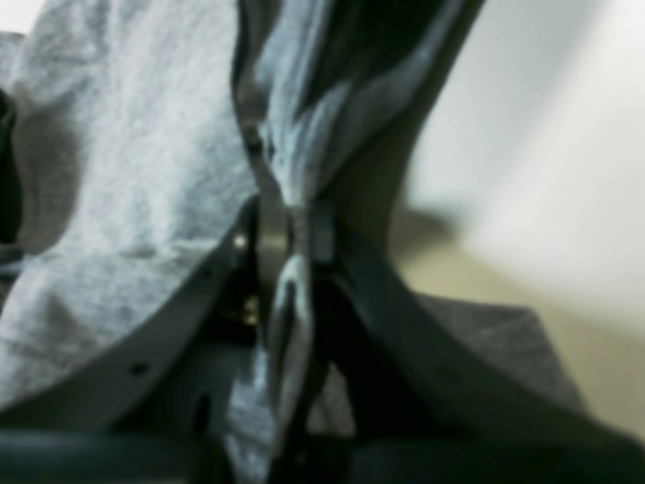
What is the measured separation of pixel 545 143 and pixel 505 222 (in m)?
0.023

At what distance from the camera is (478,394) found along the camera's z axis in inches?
2.25

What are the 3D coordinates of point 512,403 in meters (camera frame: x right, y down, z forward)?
(0.028, 0.024, 0.056)

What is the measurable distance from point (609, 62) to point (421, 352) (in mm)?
92

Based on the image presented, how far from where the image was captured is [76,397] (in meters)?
0.049

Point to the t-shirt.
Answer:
(128, 169)

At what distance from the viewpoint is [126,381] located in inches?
2.07

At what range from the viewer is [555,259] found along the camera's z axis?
0.104m

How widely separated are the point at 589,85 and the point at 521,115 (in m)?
0.016

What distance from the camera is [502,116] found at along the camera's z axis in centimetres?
10.9

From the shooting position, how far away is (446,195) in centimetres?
11.5

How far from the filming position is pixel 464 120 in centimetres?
11.3

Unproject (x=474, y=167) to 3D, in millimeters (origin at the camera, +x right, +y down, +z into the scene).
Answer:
(44, -22, 112)

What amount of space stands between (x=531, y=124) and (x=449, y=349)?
73mm

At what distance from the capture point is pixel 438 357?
0.211 feet
